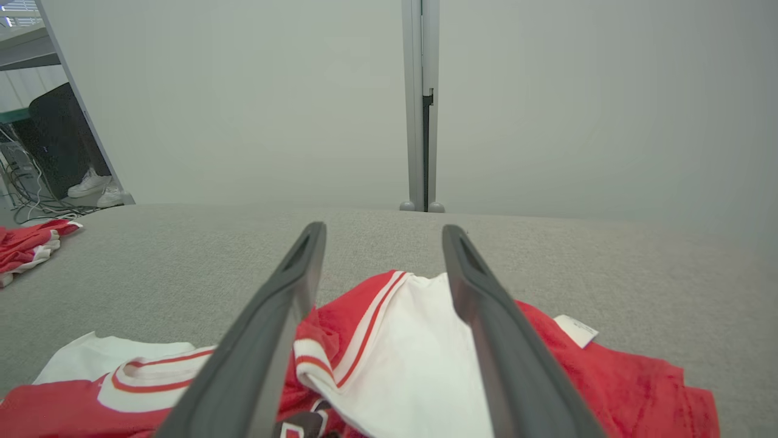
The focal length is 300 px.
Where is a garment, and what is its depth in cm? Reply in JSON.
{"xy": [385, 361], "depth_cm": 18.0}
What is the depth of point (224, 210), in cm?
48.5
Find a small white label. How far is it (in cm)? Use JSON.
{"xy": [581, 333], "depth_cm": 21.5}
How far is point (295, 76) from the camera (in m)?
0.644
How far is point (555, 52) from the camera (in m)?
0.512
